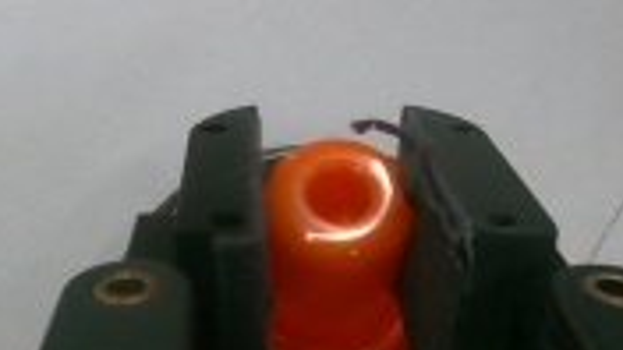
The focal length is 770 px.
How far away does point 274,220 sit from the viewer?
0.098 m

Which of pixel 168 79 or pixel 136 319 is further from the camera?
pixel 168 79

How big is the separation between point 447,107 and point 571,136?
2.6 centimetres

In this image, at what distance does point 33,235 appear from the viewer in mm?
130

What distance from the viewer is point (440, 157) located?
94 millimetres

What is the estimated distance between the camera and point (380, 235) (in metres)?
0.097

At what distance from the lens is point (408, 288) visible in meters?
0.097

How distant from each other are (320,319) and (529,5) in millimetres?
112

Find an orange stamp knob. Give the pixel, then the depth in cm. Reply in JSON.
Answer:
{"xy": [338, 242], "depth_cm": 9.7}

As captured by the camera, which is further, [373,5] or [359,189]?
[373,5]

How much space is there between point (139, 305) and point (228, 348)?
0.012 metres

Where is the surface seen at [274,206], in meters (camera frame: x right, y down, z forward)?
(-0.005, 0.004, 0.099)

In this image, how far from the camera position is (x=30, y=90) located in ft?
0.489

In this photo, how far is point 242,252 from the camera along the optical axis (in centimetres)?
7.6

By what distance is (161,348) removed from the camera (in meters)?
0.065

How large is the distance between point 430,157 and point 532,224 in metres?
0.018

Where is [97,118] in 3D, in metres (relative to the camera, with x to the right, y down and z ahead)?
(-0.041, -0.011, 0.147)

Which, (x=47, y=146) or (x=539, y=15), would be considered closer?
(x=47, y=146)
